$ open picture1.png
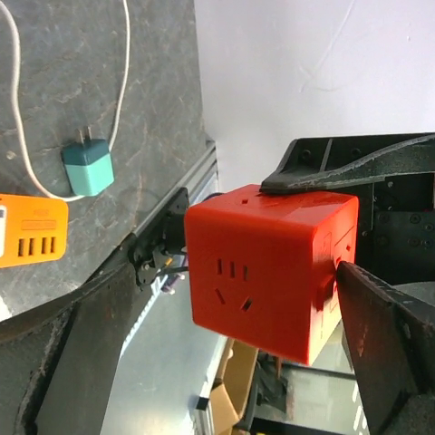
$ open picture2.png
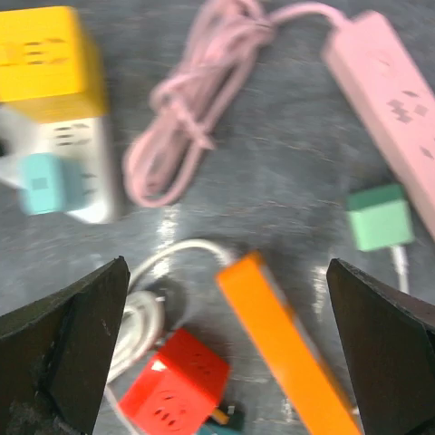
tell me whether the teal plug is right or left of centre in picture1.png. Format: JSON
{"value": "left"}

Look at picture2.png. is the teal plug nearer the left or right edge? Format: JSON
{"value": "left"}

